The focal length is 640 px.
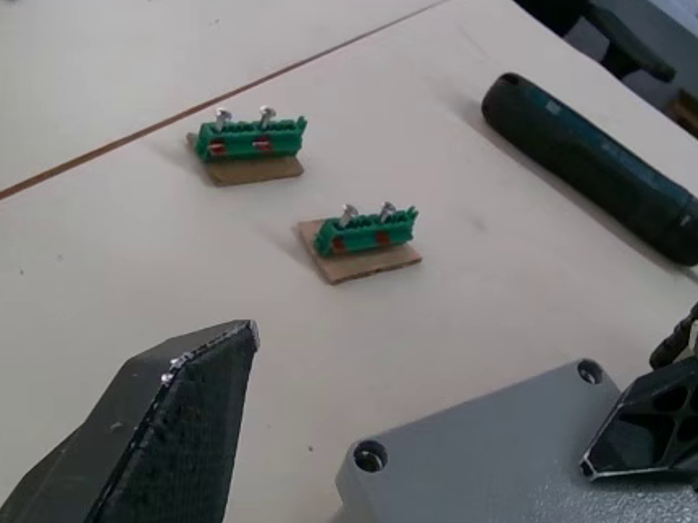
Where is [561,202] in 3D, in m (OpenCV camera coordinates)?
(0.129, -0.036, 0.377)

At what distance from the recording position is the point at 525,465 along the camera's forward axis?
15.3 cm

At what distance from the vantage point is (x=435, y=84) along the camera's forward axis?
0.413 meters

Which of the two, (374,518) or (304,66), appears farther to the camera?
(304,66)

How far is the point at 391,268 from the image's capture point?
274 mm

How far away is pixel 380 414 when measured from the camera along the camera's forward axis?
0.224 metres

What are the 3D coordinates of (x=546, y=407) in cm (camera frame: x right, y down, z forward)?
(5.4, 4.0, 16.7)

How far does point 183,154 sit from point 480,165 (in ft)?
0.571

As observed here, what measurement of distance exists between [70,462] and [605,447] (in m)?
0.132

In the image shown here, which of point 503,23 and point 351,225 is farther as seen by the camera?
point 503,23

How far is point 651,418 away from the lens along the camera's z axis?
0.157 meters

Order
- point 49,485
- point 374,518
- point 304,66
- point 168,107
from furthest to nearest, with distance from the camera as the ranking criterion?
point 304,66 → point 168,107 → point 374,518 → point 49,485

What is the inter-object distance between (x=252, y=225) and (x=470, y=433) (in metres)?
0.136

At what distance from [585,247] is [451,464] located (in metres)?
0.244

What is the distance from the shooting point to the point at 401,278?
27.4cm

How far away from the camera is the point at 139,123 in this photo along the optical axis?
0.272 metres

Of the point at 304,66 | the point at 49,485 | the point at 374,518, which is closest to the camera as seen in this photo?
the point at 49,485

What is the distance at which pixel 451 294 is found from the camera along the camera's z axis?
283 mm

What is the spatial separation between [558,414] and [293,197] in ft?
0.507

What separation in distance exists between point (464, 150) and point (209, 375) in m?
0.312

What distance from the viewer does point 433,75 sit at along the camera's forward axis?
421 millimetres

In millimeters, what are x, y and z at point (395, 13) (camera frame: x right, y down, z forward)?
(34, -178, 464)
